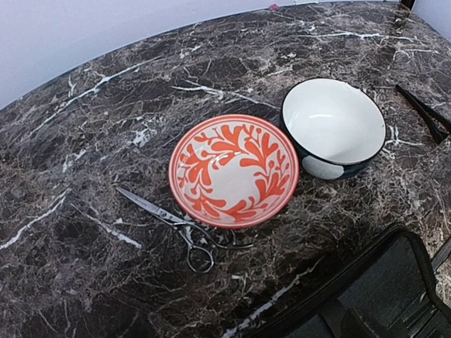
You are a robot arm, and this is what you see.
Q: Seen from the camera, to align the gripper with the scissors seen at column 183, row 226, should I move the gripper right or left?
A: Left
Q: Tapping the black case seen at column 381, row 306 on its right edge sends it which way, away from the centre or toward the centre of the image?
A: Toward the centre
